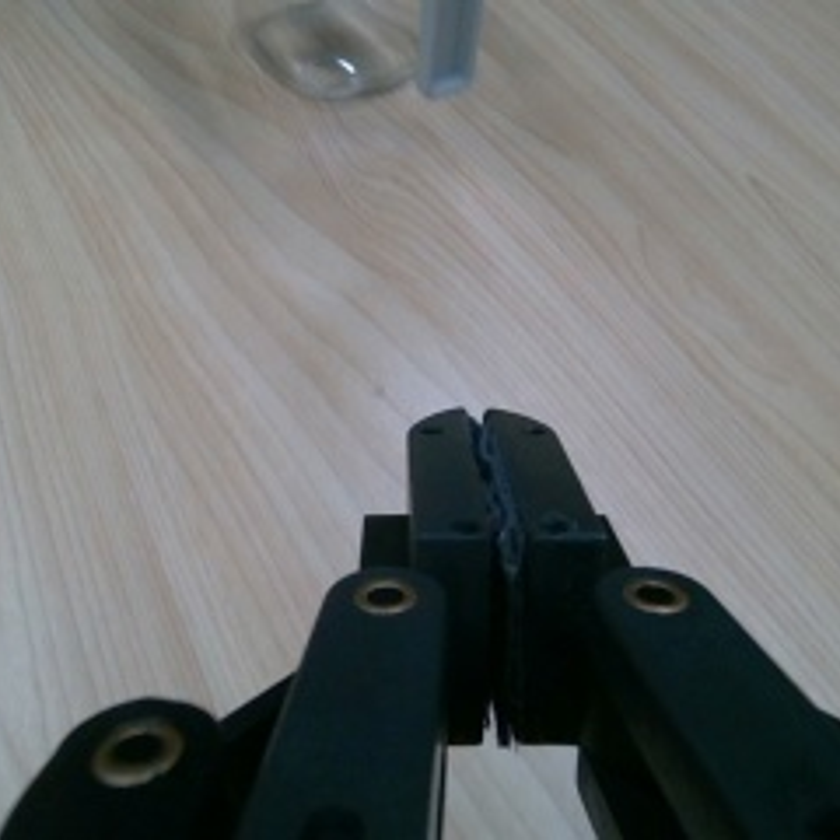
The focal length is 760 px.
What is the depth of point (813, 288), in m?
0.270
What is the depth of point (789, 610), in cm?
20.1
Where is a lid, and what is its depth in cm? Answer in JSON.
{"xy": [449, 43], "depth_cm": 26.4}
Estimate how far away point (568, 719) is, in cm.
8.0
